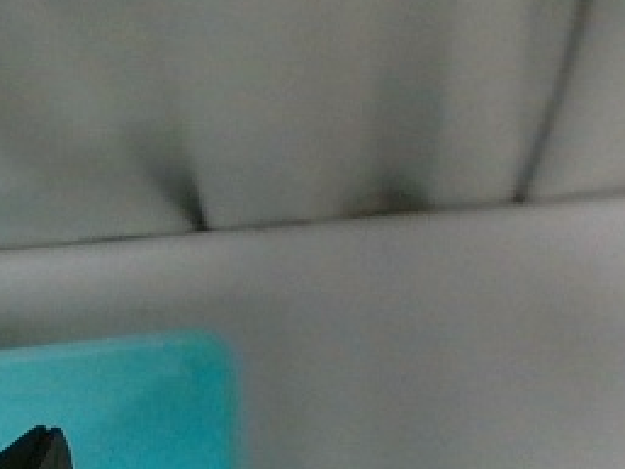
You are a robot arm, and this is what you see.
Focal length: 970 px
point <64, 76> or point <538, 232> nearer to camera In this photo, of point <64, 76> and point <538, 232>, the one closer to the camera is point <64, 76>.
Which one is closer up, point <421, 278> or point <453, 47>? Comparing point <421, 278> and point <453, 47>, the smaller distance from the camera belongs to point <453, 47>.
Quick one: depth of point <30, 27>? Point <30, 27> sits 284 millimeters from the camera.
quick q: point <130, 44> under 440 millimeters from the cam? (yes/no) Yes
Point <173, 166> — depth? From where the picture was taken, point <173, 166> is about 350 millimeters away.
